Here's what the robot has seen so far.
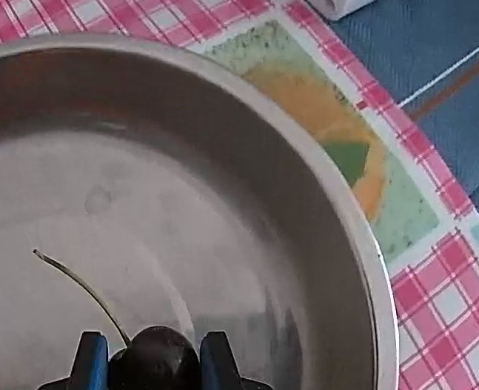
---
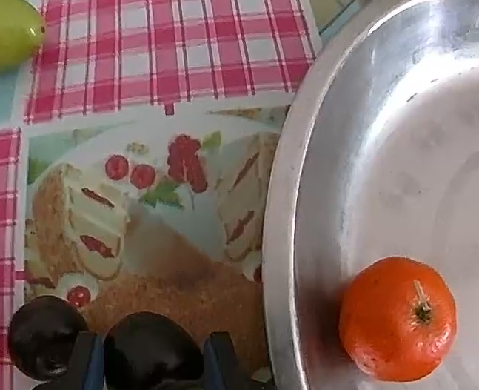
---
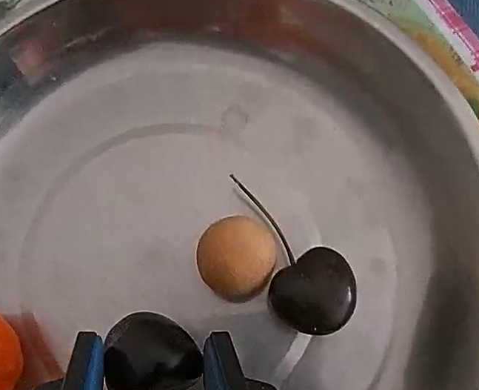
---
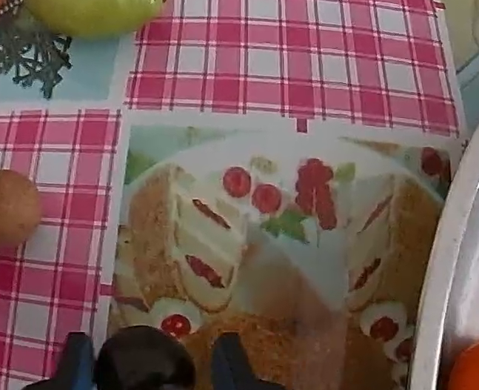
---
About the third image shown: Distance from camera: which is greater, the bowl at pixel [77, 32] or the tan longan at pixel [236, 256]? The bowl is the farther one.
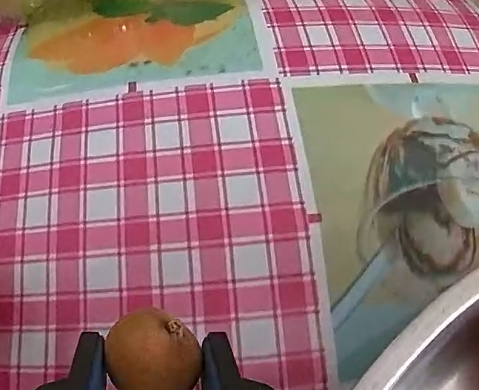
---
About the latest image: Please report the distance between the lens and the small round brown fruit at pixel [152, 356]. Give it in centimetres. 10.4 cm.
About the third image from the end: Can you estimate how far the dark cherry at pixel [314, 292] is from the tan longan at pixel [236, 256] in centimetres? Estimated: 2.6 cm.
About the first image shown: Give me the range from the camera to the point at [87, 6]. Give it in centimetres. Looks like 20.1 cm.
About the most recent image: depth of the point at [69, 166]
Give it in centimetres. Depth: 17.1 cm.
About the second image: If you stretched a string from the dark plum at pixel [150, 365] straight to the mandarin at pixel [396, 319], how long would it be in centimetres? Around 6.9 cm, point to point.
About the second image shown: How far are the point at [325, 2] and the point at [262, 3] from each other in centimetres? My estimate is 2.9 cm.
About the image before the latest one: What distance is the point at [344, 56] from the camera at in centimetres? 16.4 cm or so.
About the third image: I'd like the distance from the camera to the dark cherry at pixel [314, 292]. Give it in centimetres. Somewhere near 13.6 cm.
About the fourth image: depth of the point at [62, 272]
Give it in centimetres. It's about 13.9 cm away.
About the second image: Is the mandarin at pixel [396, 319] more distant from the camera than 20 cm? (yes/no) No.
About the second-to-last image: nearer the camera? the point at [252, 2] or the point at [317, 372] The point at [317, 372].
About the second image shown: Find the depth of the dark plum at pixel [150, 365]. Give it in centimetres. Estimated at 11.6 cm.
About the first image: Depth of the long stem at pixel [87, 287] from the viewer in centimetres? It's about 15.8 cm away.
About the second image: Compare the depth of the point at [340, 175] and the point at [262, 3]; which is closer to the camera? It looks like the point at [340, 175] is nearer.
